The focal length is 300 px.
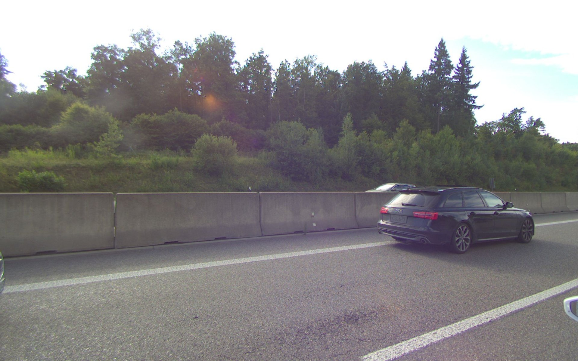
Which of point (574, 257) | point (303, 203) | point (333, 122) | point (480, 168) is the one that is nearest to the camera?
point (574, 257)

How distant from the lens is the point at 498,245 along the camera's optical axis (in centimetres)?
739

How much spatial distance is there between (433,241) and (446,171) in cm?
4779

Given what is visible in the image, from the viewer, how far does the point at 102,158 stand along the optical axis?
2851 cm

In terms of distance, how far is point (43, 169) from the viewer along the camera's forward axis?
923 inches

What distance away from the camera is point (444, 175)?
49514 mm

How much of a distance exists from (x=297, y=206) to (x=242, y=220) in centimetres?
178

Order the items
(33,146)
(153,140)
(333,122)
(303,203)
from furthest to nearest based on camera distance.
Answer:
(333,122) > (153,140) > (33,146) > (303,203)

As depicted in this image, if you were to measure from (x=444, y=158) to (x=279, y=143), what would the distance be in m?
30.0

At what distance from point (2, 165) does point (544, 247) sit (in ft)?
106

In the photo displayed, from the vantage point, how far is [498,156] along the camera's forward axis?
240ft

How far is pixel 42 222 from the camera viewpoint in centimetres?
593

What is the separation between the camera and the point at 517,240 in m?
7.95

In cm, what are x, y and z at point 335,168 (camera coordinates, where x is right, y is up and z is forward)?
(561, 175, 3772)

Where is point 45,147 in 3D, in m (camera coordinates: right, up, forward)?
(-25.14, 3.43, 30.40)

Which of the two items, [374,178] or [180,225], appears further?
[374,178]

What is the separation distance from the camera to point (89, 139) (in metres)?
32.0

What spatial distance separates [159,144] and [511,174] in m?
64.8

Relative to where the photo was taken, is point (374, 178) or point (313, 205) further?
point (374, 178)

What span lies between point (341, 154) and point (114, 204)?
33.3 metres

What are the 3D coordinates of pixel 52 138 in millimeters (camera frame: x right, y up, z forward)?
(-24425, 4337, 30324)

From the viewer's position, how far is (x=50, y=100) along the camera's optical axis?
44233mm

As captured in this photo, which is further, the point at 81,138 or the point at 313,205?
the point at 81,138
